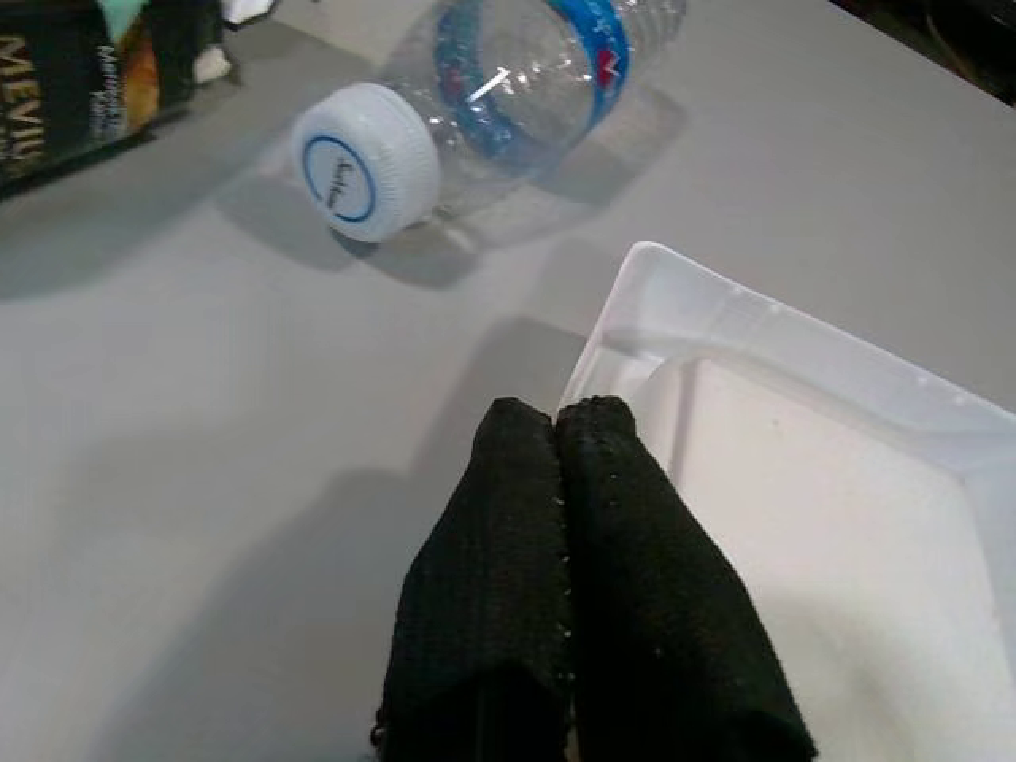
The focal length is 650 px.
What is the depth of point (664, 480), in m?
0.075
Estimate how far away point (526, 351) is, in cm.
16.9
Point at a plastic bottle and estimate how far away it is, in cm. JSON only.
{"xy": [496, 86], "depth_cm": 16.8}
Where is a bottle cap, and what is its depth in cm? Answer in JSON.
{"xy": [369, 167], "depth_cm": 14.3}
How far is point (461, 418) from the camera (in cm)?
15.2
